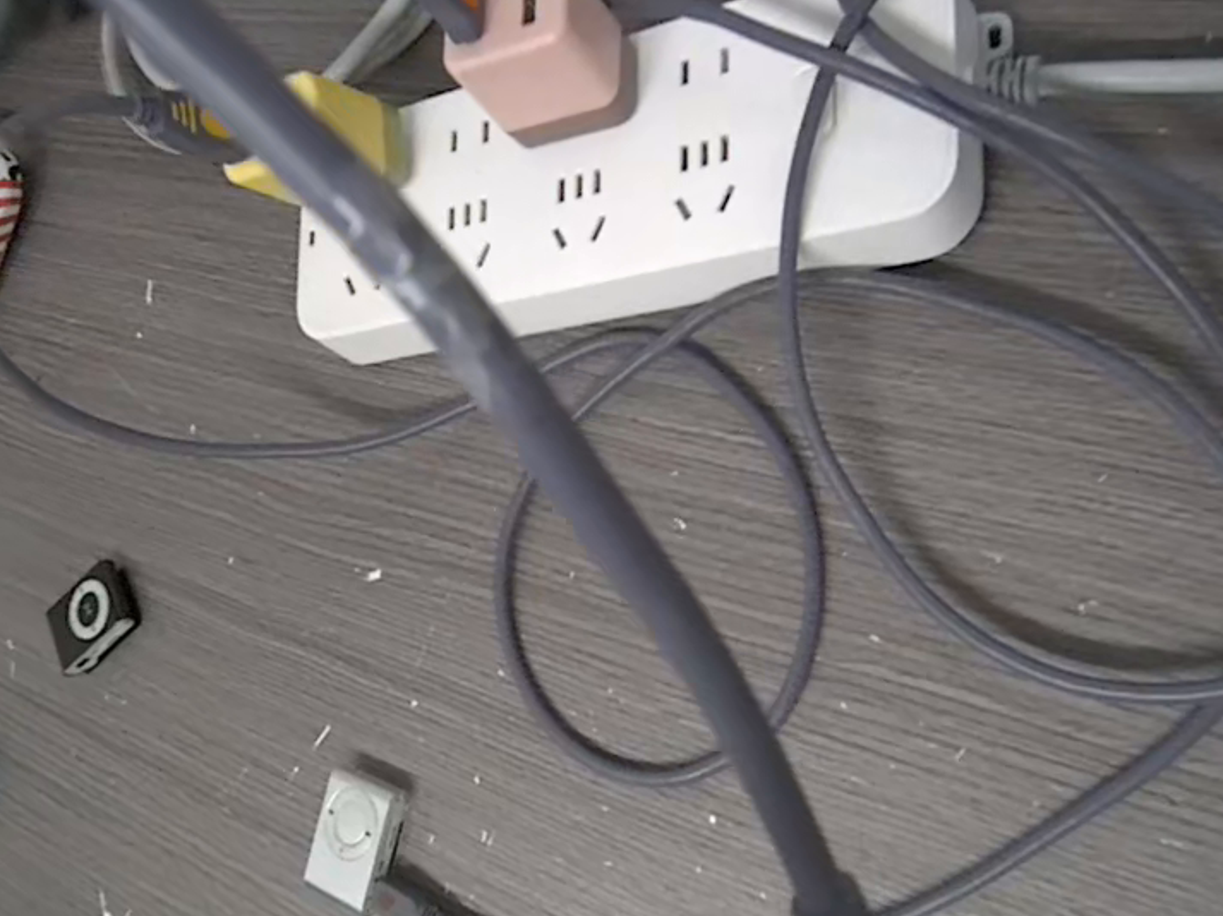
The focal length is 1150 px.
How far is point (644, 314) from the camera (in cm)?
36.2
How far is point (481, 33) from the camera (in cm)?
31.8
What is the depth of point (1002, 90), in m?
0.302
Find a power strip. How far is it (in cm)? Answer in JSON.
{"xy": [626, 220], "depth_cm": 34.4}
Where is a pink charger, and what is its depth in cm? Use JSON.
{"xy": [546, 69], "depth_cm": 32.2}
